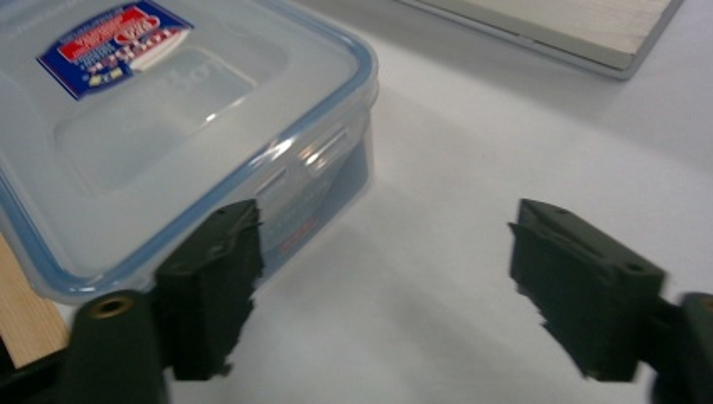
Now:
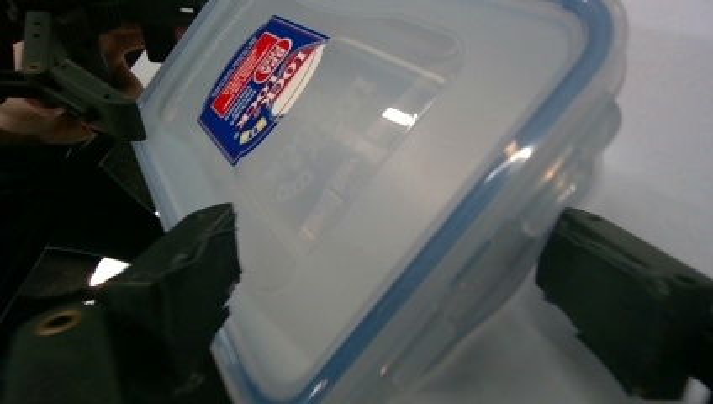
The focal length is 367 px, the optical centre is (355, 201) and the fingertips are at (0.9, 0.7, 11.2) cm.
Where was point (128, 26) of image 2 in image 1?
out of view
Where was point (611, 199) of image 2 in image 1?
[376, 196]
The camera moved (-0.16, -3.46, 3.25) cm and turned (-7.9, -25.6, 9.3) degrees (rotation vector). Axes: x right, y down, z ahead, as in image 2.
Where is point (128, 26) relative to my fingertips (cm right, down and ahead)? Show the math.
Same point in image 1: out of view, so can't triangulate
Depth ~ 21.8 cm
Right of the camera ~ -13.7 cm
Down from the camera ~ -10.5 cm
Offset = (right, down, depth) - fingertips = (-13.7, -10.5, 21.8) - (0.9, 0.7, 11.2) = (-14.6, -11.2, 10.6) cm
Would closing now pinch that exact spot? no
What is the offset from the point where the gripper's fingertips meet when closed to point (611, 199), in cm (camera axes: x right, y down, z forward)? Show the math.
Same point in image 1: (376, 196)
Lens distortion: small
Without the rotation = (376, 196) rotated by (7.9, 25.6, -9.3) degrees = (552, 121)
Shift in y = 121 - 199 = -78 px
Pixels from centre = 121 - 201 = -80 px
Depth = (focal length * move down - pixels from centre * move ahead) / shift = (367 * (-3.46) - (-80) * 3.25) / (-78) = (-1269.82 - (-260)) / (-78) = -1009.82 / (-78) = 12.9 cm
Right of the camera = (x - centre x) * depth / focal length = (611 - 355) * 12.9 / 367 = 9.0 cm
Down from the camera = (y - centre y) * depth / focal length = (199 - 201) * 12.9 / 367 = -0.1 cm
Offset = (right, down, depth) - fingertips = (9.0, -0.1, 12.9) - (0.9, 0.7, 11.2) = (8.1, -0.8, 1.7) cm
Would closing now pinch that exact spot? no
